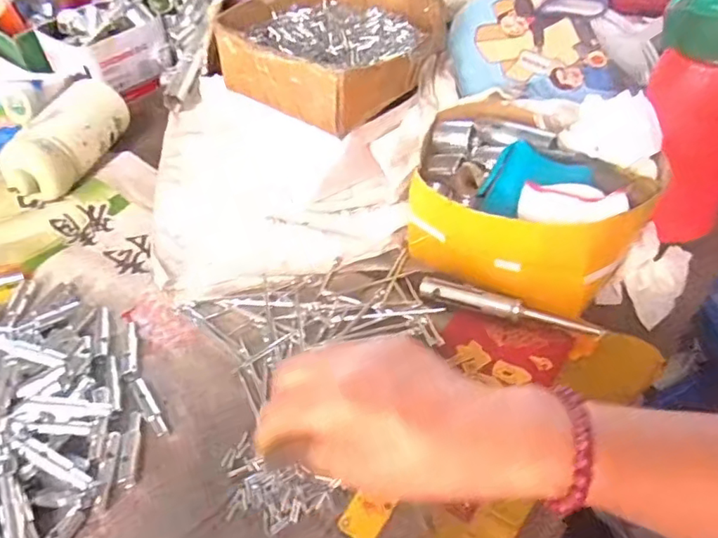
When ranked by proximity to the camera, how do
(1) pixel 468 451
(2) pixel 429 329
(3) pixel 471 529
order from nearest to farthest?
1. (1) pixel 468 451
2. (3) pixel 471 529
3. (2) pixel 429 329

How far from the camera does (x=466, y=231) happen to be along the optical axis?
41.5 centimetres

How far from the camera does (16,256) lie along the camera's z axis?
20.42 inches

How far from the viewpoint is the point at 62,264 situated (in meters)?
0.506

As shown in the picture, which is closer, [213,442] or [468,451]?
[468,451]

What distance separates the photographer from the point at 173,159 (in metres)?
0.608

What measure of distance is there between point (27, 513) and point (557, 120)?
471 mm

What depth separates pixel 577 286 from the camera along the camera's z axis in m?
0.395

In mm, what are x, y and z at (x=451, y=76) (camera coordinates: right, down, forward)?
(85, -176, 507)

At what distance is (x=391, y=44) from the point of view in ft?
1.749

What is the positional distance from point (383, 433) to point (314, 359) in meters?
0.062

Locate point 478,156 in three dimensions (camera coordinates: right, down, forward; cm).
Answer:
(10.0, -9.4, 46.6)

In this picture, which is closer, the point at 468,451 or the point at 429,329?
the point at 468,451

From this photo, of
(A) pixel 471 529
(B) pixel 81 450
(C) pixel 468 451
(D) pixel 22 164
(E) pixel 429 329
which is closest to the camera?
(C) pixel 468 451

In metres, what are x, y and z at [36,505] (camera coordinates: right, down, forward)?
(-0.203, 0.149, 0.348)

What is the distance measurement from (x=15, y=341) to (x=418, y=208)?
317mm

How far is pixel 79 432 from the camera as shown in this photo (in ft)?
1.198

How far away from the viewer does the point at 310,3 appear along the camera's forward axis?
569mm

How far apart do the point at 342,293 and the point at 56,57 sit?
1.718 feet

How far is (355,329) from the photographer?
1.425 feet

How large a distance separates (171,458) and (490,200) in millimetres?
291

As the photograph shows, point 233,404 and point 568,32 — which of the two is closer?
point 233,404

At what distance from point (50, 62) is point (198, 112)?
22.1cm
